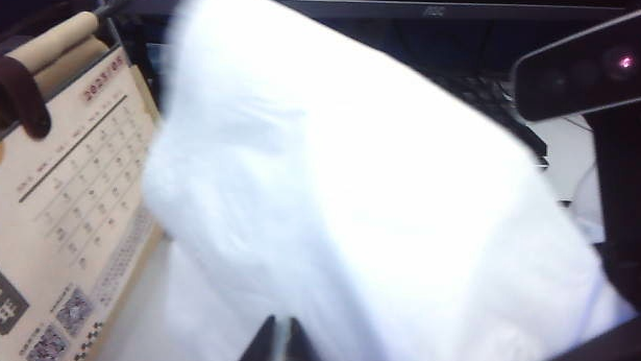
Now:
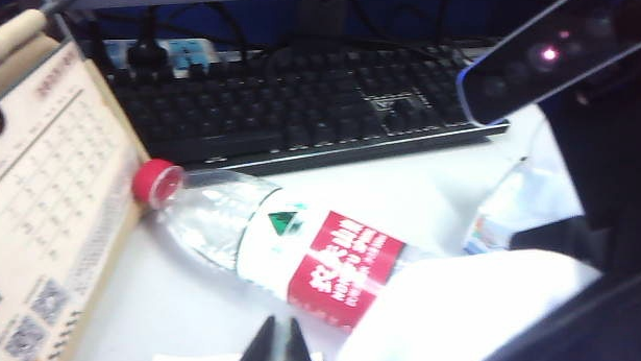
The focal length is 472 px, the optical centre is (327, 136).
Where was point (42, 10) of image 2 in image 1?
[95, 13]
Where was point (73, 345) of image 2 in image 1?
[92, 359]
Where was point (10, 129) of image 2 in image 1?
[54, 132]
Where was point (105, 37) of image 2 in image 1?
[148, 40]
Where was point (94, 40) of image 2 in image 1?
[138, 43]
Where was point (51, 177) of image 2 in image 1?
[88, 183]
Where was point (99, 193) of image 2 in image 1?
[132, 201]
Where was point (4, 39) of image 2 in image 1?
[57, 40]
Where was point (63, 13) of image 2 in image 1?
[114, 16]
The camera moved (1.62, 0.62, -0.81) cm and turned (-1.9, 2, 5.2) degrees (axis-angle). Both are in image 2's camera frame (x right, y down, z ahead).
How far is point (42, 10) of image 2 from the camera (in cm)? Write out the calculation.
In image 1: (95, 13)
Lens distortion: small
With the camera's turn undone = (95, 13) rotated by (1.9, -2, -5.2) degrees = (61, 17)
Shift in x = 61 - 42 = 19 px
Pixels from centre = 61 - 327 = -266 px
Depth = (focal length * move right - pixels from centre * move ahead) / shift = (472 * 1.62 - (-266) * (-0.81)) / 19 = (764.64 - 215.46) / 19 = 549.18 / 19 = 28.9 cm
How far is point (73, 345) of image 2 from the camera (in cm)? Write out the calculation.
In image 1: (92, 359)
Lens distortion: small
With the camera's turn undone = (92, 359) rotated by (1.9, -2, -5.2) degrees = (96, 365)
Shift in x = 96 - 73 = 23 px
Pixels from centre = 96 - 327 = -231 px
Depth = (focal length * move right - pixels from centre * move ahead) / shift = (472 * 1.62 - (-231) * (-0.81)) / 23 = (764.64 - 187.11) / 23 = 577.53 / 23 = 25.1 cm
